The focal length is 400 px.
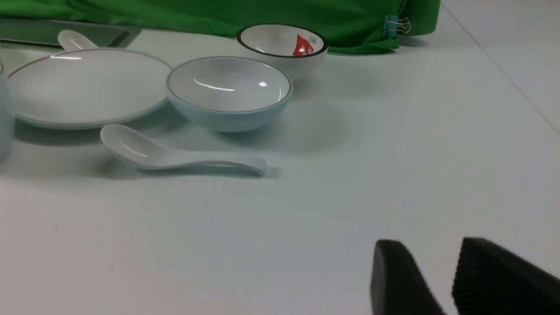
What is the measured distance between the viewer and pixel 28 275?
0.258 meters

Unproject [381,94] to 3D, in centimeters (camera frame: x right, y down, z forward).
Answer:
(12.2, -9.3, 52.4)

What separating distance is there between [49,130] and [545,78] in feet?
2.249

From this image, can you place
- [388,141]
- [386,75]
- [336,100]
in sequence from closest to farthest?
[388,141], [336,100], [386,75]

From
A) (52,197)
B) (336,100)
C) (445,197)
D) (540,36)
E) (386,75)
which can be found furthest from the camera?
(540,36)

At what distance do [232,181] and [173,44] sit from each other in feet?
1.060

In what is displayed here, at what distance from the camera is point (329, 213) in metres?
0.332

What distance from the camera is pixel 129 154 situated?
0.345 meters

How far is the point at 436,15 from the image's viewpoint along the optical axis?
0.649m

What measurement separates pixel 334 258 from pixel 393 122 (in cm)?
22.9

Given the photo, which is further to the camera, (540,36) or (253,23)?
(540,36)

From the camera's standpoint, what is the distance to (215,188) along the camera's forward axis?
343 millimetres

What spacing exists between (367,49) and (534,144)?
0.922ft

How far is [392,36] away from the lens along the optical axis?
62.9cm

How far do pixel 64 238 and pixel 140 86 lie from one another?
222 mm

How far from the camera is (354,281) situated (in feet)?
0.915

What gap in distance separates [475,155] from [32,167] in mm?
428

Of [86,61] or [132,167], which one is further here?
[86,61]

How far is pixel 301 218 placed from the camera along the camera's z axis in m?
0.324

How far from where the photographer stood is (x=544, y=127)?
0.494m

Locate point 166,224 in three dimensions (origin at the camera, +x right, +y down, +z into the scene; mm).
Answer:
(-93, 46, 305)

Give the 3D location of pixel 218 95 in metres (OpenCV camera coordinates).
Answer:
(-0.083, -0.083, 0.474)

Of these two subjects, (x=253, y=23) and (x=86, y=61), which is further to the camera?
(x=253, y=23)
